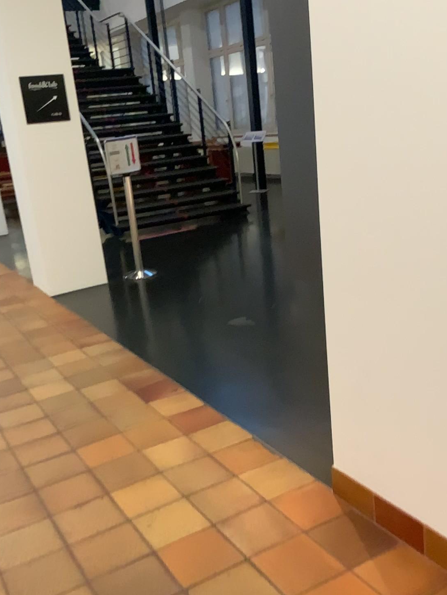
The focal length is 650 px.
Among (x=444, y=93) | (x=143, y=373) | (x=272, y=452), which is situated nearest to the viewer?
(x=444, y=93)

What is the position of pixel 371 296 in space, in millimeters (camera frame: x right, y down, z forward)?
(486, -4, 2154)

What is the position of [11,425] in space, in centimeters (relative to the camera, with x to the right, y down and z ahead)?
(-116, 70, 356)

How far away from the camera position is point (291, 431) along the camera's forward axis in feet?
10.4

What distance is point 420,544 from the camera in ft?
7.17

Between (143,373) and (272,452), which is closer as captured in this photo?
(272,452)

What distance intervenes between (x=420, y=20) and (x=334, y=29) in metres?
0.35

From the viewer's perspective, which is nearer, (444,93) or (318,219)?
(444,93)

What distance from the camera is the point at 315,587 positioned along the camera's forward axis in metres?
2.10

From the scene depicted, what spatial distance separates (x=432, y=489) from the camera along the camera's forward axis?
2101 mm

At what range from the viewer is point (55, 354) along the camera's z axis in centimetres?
459

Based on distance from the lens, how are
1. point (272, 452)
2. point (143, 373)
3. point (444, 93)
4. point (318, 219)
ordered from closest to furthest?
point (444, 93), point (318, 219), point (272, 452), point (143, 373)

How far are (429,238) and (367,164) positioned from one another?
1.05ft

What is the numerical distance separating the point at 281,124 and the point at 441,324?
94 cm

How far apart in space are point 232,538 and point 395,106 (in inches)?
62.7

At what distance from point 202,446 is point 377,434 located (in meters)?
1.07

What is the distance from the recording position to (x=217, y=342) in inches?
177

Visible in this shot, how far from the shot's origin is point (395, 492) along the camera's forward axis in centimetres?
227

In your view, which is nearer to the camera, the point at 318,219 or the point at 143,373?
the point at 318,219

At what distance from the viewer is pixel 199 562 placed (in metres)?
2.28

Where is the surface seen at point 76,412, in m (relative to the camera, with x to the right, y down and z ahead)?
(-0.82, 0.65, 3.64)

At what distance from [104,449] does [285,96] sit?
1.87 m

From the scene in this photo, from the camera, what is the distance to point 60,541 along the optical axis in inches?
97.7
